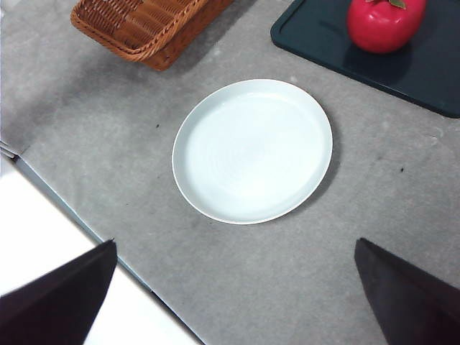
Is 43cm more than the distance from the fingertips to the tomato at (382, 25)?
yes
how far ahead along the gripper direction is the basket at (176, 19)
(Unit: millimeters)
about 353mm
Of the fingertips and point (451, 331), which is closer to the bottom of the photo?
point (451, 331)
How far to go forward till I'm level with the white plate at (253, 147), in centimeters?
about 26.3cm
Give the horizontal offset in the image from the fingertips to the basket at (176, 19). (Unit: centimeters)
7.6cm to the left
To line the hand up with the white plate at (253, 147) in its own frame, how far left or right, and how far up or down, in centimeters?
2.0cm to the right; 4.0cm down
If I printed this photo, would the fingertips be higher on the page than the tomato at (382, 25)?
no
